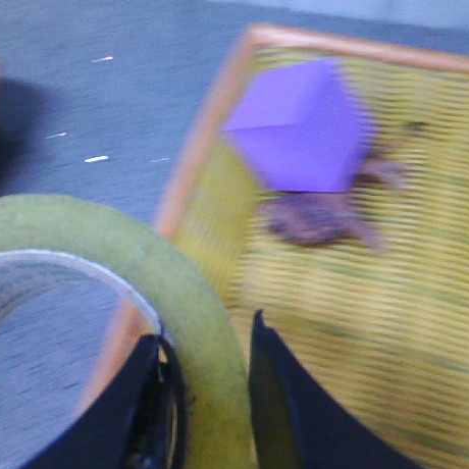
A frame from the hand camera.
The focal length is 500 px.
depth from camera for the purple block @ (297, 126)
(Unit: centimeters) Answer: The camera is 29.9cm from the purple block @ (297, 126).
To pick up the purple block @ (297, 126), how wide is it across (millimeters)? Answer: Close to 79mm.
